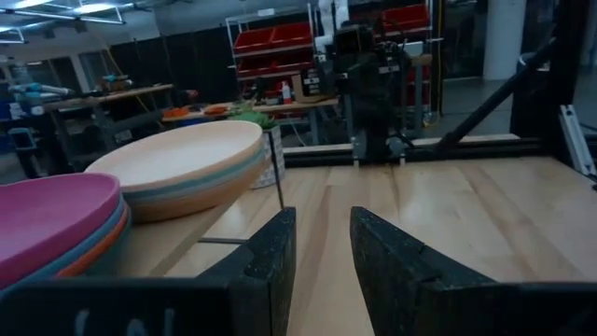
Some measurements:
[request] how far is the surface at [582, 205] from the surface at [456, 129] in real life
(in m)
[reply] Going straight from the surface at [456, 129] to the surface at [582, 205] covers 0.29m.
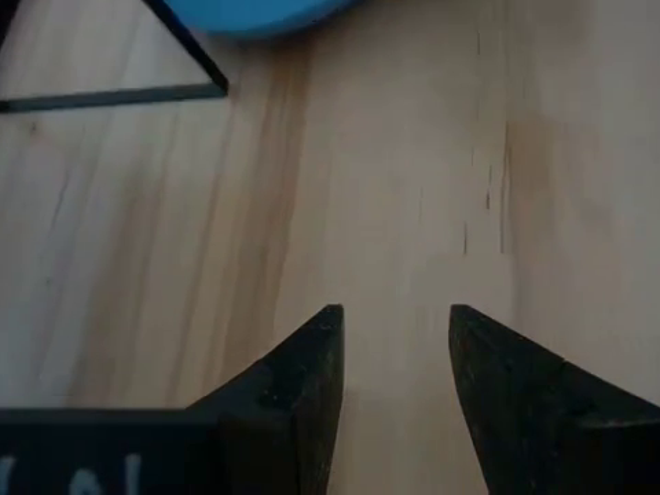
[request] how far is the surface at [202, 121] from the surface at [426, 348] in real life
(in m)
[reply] Going straight from the surface at [426, 348] to the surface at [202, 121] covers 0.20m.
